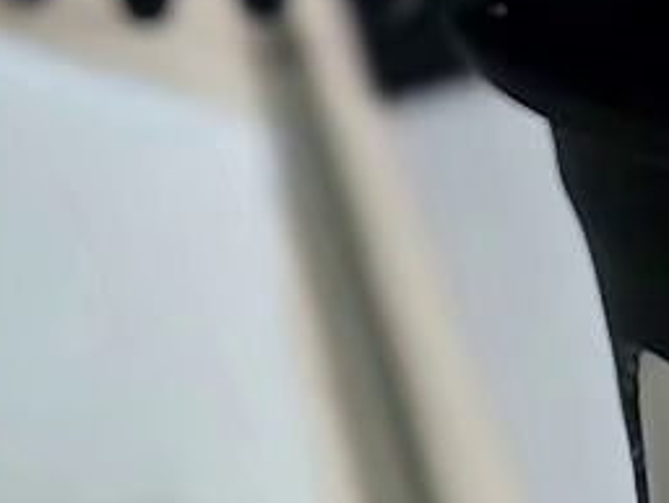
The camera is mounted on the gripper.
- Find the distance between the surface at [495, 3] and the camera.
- Approximately 8.6 centimeters
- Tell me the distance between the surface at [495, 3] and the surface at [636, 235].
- Approximately 3.3 centimeters
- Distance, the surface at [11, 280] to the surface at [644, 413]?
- Approximately 39.4 centimeters
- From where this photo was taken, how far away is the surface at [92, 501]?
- Approximately 43.5 centimeters
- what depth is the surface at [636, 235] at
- Approximately 10.0 centimeters
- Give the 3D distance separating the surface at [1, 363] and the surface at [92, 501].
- Approximately 8.7 centimeters
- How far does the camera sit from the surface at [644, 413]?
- Approximately 12.1 centimeters
